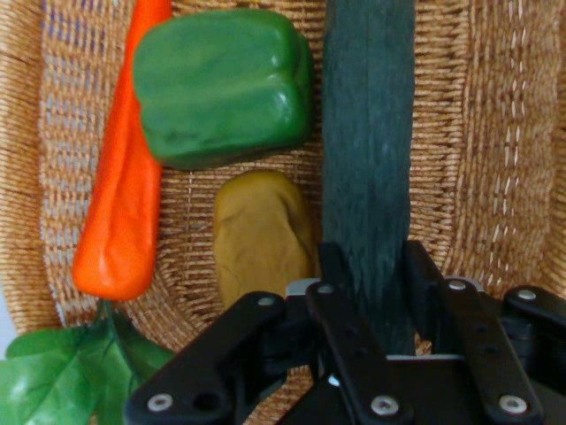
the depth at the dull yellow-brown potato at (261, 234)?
23.5 cm.
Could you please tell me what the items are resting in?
A tan woven basket
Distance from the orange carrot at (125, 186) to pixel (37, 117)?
6.1 cm.
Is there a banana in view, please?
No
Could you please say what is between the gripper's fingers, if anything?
A long, dark green cucumber-like item
